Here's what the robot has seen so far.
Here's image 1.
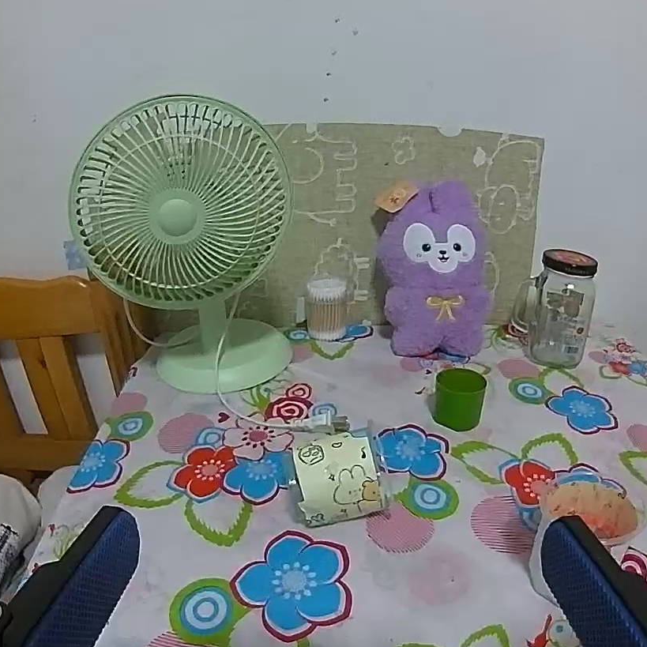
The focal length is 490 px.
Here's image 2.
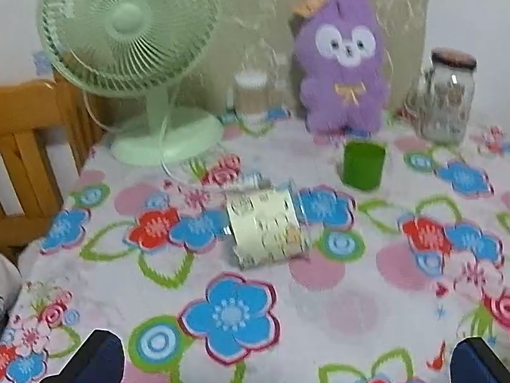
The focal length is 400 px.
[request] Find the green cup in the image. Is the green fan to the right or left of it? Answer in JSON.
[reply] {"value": "left"}
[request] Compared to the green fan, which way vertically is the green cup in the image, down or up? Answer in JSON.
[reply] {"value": "down"}
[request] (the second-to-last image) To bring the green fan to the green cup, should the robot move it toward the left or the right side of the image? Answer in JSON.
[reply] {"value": "right"}
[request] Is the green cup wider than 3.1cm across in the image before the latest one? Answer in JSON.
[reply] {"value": true}
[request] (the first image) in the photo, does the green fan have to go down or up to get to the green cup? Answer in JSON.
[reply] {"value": "down"}
